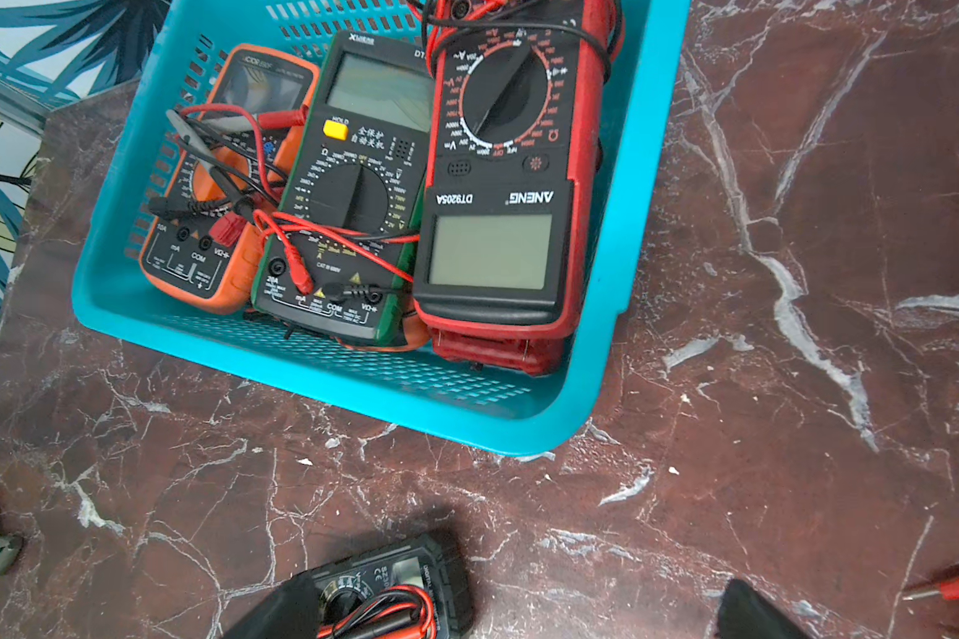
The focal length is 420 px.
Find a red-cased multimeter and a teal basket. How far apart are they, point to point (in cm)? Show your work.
Red-cased multimeter: pixel (514, 140), depth ≈ 20.1 cm
Teal basket: pixel (498, 410), depth ≈ 18.7 cm
Difference across the image ≈ 12.0 cm
Depth difference = 20.1 - 18.7 = 1.4 cm
Total distance = √(difference across the image² + depth difference²) = √(12.0² + 1.4²) = 12.1 cm
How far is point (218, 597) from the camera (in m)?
0.325
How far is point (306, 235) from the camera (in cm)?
23.2
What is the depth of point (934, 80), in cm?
23.8
